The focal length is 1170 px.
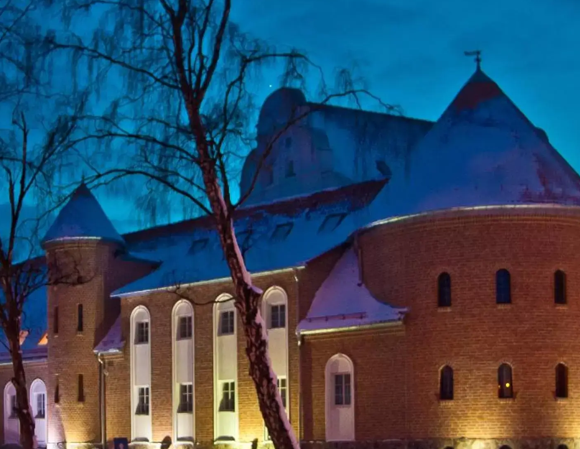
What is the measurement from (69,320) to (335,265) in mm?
16119

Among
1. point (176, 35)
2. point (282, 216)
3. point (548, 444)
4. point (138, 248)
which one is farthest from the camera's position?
point (138, 248)

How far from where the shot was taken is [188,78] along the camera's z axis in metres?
21.3

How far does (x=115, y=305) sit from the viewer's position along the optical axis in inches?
2120

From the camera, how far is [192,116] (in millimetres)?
20995

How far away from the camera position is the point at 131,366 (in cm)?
5022

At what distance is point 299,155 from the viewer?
60112mm

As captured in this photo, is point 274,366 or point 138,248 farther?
point 138,248

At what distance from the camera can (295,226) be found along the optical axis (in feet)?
157

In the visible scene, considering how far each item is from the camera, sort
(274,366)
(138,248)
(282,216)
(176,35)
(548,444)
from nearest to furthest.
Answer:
(176,35), (548,444), (274,366), (282,216), (138,248)

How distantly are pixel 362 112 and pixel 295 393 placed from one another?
22448 millimetres

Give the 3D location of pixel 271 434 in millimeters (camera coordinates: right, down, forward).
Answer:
(-340, 3743, 20705)

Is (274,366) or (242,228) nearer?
(274,366)

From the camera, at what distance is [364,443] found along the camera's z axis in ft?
127

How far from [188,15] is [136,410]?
31.1 metres

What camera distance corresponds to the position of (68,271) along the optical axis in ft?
177

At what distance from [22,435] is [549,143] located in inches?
848

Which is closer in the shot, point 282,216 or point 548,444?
point 548,444

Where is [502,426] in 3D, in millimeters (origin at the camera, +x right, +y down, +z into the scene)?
(6629, 6294, 36076)

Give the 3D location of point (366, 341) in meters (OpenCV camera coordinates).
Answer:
(2.60, 3.96, 39.66)

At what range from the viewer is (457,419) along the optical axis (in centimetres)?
3661

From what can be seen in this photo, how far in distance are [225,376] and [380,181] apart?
9.93 metres

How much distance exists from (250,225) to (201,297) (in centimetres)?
446
